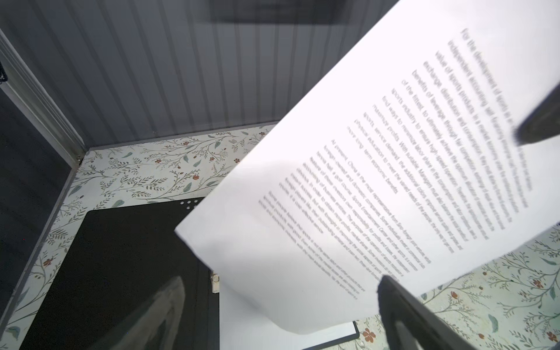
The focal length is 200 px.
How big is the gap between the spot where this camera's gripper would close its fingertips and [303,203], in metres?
0.073

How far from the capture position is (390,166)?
133 mm

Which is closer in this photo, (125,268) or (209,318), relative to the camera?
(209,318)

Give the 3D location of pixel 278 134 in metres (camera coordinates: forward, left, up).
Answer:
(0.144, 0.001, 0.028)

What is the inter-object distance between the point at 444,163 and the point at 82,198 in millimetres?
649

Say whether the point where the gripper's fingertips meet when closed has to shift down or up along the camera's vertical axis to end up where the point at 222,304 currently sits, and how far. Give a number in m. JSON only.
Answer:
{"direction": "down", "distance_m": 0.151}

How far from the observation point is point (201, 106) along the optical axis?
62.7 centimetres

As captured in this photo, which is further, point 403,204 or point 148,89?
point 148,89

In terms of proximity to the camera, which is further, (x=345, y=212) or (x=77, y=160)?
(x=77, y=160)

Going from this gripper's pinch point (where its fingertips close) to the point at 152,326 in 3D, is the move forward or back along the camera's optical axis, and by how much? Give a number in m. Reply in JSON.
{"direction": "back", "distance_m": 0.022}

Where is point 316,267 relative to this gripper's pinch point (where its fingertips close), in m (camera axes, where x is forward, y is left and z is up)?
(0.093, -0.035, -0.030)

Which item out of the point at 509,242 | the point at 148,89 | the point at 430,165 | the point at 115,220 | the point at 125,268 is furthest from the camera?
the point at 148,89

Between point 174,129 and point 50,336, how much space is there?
50.8 cm

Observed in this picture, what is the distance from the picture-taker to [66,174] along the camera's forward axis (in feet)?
1.712

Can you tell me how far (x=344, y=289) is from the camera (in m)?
0.197

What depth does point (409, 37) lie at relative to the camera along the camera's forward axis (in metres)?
0.106

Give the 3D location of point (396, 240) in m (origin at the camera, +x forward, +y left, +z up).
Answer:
(0.163, -0.097, -0.051)

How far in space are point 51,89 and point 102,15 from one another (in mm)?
221

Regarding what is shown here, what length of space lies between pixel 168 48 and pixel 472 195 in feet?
2.109

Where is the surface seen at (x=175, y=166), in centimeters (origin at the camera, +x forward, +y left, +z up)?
(53.3, 28.6, 2.2)

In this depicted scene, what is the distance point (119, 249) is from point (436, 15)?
521 millimetres

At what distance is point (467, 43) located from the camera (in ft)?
0.335

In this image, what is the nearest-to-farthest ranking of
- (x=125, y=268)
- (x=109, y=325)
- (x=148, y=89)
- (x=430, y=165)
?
(x=430, y=165) < (x=109, y=325) < (x=125, y=268) < (x=148, y=89)

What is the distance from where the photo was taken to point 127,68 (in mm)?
503

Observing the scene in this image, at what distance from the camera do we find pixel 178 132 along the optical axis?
2.156 ft

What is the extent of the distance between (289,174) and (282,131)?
0.030m

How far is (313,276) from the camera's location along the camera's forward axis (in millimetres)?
194
